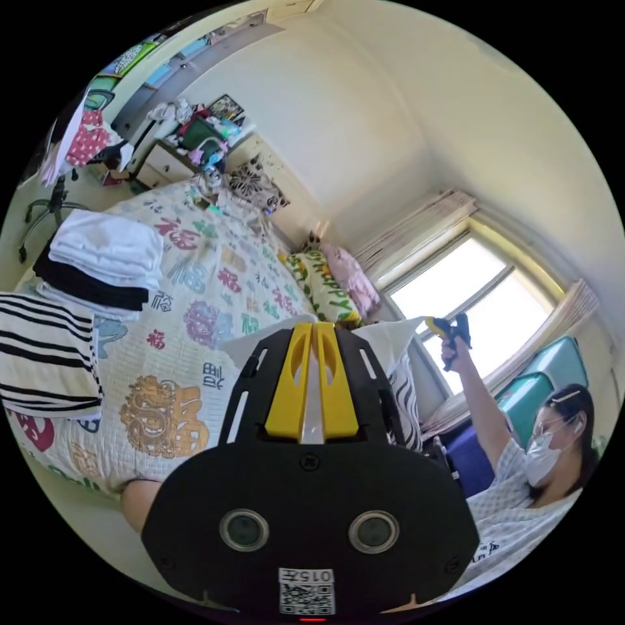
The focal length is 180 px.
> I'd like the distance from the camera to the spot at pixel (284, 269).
1.57 m
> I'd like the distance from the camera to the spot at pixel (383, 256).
2.32 m
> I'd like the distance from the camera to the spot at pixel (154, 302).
0.40 m
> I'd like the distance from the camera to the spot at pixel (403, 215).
2.42 m
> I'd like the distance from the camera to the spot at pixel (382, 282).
2.41 m
